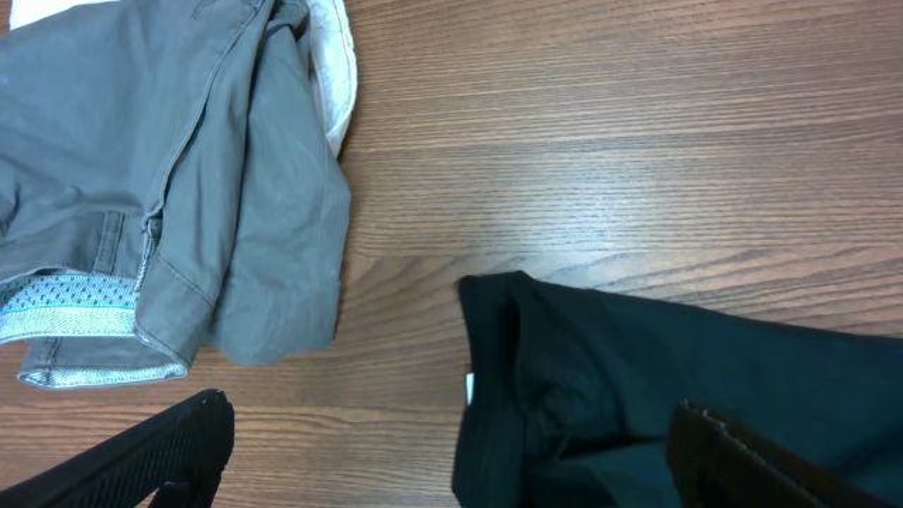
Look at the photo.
To bring the garment at (177, 199) to the horizontal middle of the image, push it to the right.
The fabric at (590, 360), compared to the garment at (177, 199), appears on the right side in the image.
In image terms, the vertical direction the garment at (177, 199) must move to reach the fabric at (590, 360) is down.
